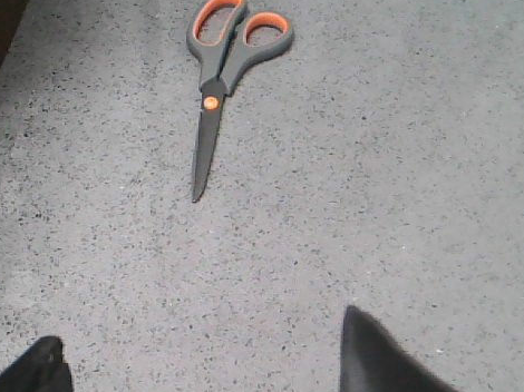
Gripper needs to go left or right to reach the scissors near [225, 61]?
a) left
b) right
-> b)
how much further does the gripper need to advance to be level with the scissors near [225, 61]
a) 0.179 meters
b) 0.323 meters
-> b)
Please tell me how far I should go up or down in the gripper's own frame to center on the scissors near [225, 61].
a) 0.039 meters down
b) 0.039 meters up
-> b)
